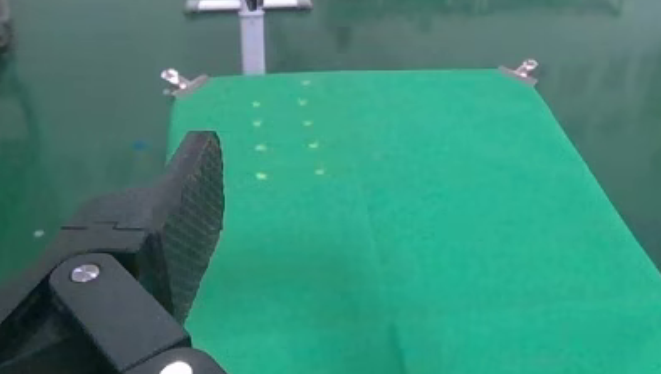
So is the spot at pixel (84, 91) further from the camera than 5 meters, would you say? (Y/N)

N

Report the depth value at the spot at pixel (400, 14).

Maybe 3.617 meters.

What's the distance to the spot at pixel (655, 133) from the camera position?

About 2.670 meters.

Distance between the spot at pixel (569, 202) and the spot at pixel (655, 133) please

Straight line: 1.871 meters.

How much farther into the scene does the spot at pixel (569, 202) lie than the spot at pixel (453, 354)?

Close to 0.186 meters.

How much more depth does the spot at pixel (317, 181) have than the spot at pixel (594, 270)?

Close to 0.202 meters.

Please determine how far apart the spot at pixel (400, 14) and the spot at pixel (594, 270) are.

Just about 2.858 meters.

